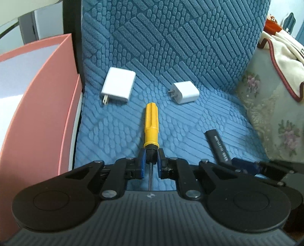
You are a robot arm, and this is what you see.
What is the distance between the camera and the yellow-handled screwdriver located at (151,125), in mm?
The camera is 192 millimeters from the yellow-handled screwdriver located at (151,125).

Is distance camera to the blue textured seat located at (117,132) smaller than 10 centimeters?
Nope

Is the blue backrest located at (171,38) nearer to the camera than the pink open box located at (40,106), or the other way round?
Pretty sure it's the pink open box.

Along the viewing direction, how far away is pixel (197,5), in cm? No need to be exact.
The camera is 17 centimeters from pixel (197,5).

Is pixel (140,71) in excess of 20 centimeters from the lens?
Yep

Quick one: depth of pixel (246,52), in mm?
240 millimeters or so.

